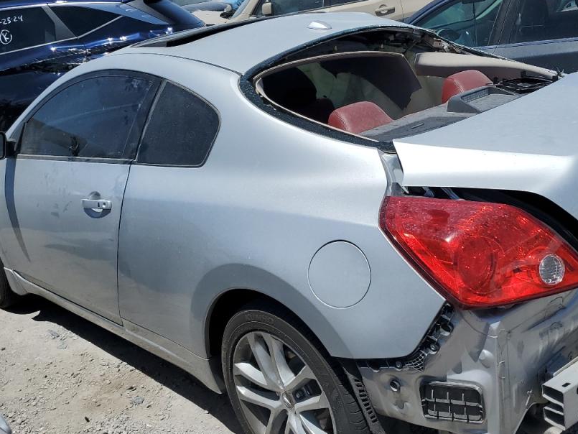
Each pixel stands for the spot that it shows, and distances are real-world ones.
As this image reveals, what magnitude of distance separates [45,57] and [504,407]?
6.38 meters

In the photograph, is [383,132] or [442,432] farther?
[383,132]

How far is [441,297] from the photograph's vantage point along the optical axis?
2059 millimetres

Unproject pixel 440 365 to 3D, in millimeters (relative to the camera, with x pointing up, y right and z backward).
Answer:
(-427, 436, -2122)

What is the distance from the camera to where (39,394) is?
3.84 m

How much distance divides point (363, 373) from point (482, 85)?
174 cm

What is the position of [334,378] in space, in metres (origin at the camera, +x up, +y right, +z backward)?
(-0.51, 0.14, -2.38)

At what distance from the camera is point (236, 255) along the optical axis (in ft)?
8.39

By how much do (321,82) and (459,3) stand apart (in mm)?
2642

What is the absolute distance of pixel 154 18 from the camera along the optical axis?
739cm

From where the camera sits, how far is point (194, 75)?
296 centimetres

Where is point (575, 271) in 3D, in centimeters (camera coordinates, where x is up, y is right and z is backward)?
(-16, 84, -215)

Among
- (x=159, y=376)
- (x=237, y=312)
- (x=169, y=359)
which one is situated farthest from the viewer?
(x=159, y=376)

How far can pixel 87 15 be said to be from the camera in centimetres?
740

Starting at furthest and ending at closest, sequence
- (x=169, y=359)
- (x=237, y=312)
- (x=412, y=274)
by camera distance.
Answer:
(x=169, y=359), (x=237, y=312), (x=412, y=274)

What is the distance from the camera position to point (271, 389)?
267 cm

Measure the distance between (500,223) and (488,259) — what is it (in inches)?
4.5

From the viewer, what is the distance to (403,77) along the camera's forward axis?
3836mm

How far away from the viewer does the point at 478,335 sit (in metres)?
2.05

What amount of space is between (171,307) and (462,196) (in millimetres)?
1317

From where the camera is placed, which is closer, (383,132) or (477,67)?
(383,132)

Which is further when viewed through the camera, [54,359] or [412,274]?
[54,359]

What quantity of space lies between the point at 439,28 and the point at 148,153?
12.2 ft
